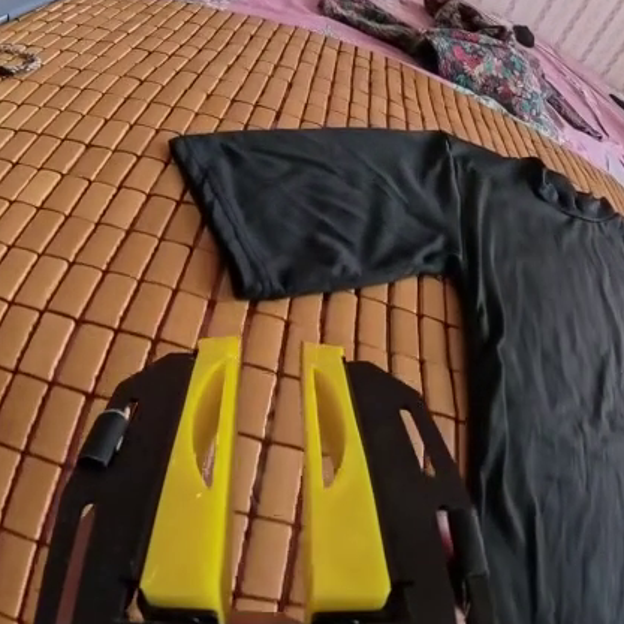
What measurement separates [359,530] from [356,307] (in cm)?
22.0

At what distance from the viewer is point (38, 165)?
0.268 m

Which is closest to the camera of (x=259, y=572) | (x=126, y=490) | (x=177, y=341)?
(x=126, y=490)

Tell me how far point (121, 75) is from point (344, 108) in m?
0.234

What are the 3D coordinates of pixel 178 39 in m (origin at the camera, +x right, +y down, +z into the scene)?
(-0.153, -0.329, 0.431)

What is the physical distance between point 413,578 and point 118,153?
336mm

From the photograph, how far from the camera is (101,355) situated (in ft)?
0.690

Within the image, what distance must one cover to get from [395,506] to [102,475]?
0.057m

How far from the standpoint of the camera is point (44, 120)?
0.968 feet

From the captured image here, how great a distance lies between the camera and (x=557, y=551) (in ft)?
0.735

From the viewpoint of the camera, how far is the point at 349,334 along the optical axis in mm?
270

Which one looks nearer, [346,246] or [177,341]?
[177,341]

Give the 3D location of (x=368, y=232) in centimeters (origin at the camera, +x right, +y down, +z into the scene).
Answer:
(4.4, -6.1, 32.3)

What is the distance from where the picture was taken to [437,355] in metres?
0.284

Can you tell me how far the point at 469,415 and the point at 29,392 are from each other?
0.265 meters

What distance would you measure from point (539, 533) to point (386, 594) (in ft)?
0.773

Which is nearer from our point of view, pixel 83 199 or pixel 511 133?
pixel 83 199

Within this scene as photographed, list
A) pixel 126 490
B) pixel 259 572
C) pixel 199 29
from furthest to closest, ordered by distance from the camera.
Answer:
1. pixel 199 29
2. pixel 259 572
3. pixel 126 490

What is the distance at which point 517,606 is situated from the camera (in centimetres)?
19.9

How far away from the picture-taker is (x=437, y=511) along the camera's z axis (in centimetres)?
7.4

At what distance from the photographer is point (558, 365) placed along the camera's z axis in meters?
0.321

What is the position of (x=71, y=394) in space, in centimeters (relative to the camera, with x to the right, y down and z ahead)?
(-12.5, 4.2, 19.4)

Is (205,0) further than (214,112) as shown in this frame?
Yes
